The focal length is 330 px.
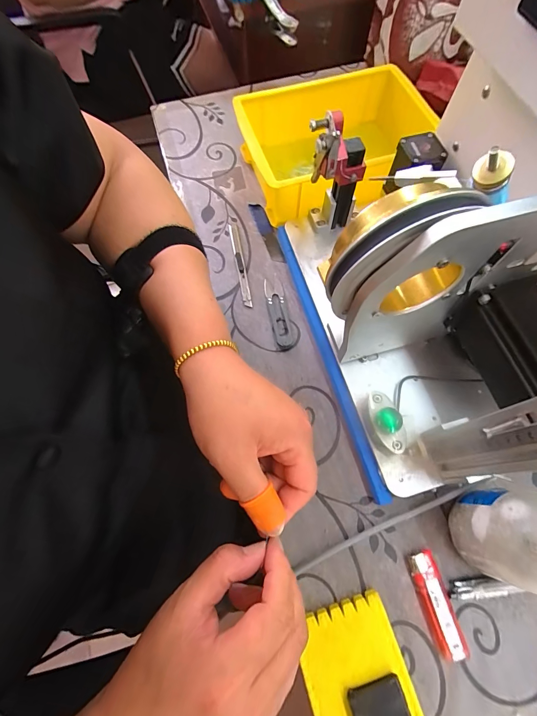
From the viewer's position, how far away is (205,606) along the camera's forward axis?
0.20 m

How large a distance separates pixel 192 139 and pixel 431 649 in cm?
72.1

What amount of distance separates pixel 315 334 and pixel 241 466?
0.22 meters

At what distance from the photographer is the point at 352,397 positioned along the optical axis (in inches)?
13.40

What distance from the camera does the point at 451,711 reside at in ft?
0.86

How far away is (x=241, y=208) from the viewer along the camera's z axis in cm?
48.2

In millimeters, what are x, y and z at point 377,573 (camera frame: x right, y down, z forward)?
(100, 198, 300)

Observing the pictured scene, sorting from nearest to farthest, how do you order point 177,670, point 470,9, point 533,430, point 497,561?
point 177,670 < point 533,430 < point 497,561 < point 470,9

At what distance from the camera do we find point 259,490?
20.5 cm

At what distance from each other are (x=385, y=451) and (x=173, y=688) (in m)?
0.23

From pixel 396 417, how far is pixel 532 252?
16.2 centimetres

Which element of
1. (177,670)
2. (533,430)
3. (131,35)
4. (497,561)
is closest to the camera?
(177,670)

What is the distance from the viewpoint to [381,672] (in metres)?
0.26

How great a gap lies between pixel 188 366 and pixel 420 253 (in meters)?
0.16

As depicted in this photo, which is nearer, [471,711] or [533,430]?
[533,430]

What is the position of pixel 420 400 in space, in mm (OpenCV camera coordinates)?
(157, 44, 339)

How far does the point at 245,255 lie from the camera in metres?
0.44

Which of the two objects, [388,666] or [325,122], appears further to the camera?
[325,122]

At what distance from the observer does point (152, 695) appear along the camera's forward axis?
17.1 cm

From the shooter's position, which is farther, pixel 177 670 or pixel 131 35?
pixel 131 35

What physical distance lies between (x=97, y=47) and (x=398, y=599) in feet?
4.66

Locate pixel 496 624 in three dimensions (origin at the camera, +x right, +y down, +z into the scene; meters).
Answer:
(0.197, 0.230, 0.282)

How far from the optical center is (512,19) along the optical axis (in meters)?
0.23
